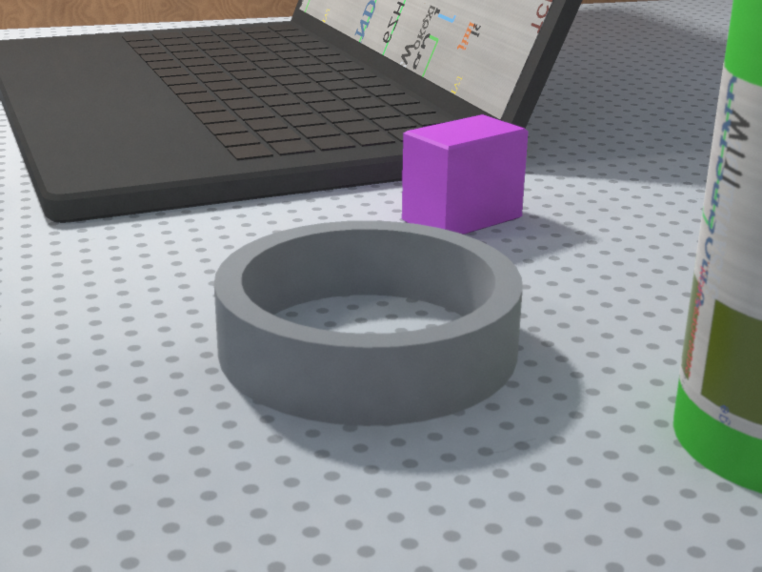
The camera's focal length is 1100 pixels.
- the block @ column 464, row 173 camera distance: 413 millimetres
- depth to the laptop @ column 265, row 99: 553 millimetres
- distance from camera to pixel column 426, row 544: 252 millimetres
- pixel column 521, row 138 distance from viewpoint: 426 millimetres
